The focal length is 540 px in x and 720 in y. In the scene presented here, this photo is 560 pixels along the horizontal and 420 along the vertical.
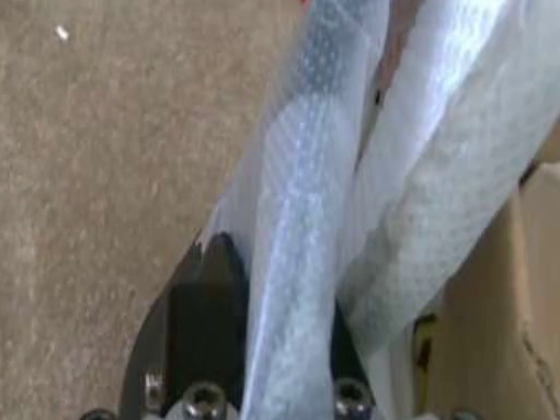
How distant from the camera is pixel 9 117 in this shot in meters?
0.386

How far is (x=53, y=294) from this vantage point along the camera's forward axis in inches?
13.64

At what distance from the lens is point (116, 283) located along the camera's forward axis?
14.40 inches

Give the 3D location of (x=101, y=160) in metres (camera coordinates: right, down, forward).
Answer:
(-0.138, -0.029, 0.401)

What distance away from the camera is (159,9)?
482 mm

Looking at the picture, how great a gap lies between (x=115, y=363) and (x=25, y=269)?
0.080 m

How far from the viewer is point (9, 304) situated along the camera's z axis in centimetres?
33.3

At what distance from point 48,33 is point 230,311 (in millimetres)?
384

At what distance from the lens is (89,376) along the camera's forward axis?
0.334 meters

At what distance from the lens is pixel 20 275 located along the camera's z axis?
1.125 ft

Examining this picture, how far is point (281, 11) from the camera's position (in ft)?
1.752

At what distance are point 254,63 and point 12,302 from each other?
10.47 inches

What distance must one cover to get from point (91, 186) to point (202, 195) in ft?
0.281

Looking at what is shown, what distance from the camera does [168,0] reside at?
49.0cm

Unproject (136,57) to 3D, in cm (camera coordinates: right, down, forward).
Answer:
(-12.3, -9.7, 45.1)

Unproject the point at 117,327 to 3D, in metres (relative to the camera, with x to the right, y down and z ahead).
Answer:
(-0.112, 0.060, 0.354)
